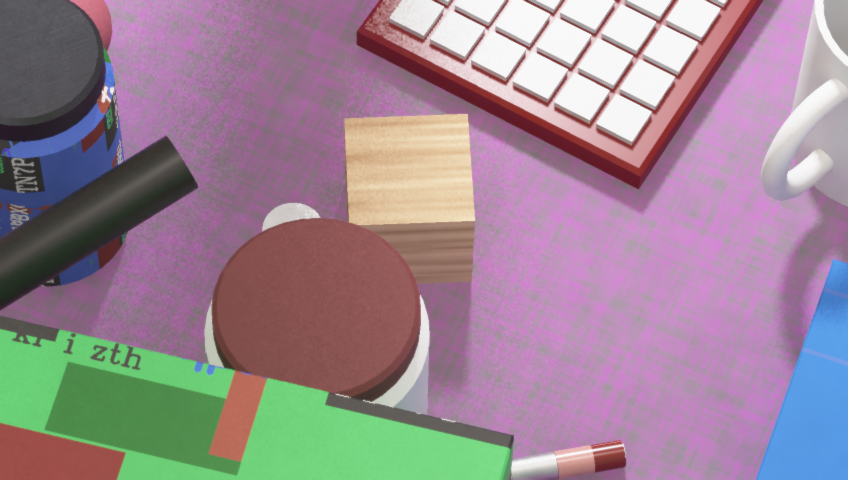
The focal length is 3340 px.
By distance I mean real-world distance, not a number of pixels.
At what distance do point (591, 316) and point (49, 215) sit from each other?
230 mm

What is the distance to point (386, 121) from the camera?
127.4cm

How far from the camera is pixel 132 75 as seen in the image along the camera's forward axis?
4.393 feet

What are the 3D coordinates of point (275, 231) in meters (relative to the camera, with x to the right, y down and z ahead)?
(-0.052, -0.003, 1.174)

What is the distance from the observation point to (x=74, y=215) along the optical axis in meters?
1.171

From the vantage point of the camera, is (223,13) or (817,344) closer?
(817,344)

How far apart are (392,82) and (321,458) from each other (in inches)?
13.31

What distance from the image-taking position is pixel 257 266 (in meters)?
1.166

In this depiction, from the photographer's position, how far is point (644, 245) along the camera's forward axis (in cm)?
130.3

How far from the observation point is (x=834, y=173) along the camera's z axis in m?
1.299

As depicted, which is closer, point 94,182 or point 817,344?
point 94,182

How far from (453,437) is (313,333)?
5.27 inches

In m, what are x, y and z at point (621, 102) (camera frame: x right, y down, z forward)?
(0.078, -0.054, 1.316)

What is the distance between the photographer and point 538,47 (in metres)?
1.328

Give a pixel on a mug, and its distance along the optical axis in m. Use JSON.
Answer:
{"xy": [816, 115], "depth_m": 1.242}

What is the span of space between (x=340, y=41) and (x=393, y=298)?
0.214 metres

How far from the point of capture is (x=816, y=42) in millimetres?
1254

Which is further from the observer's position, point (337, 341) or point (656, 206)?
point (656, 206)
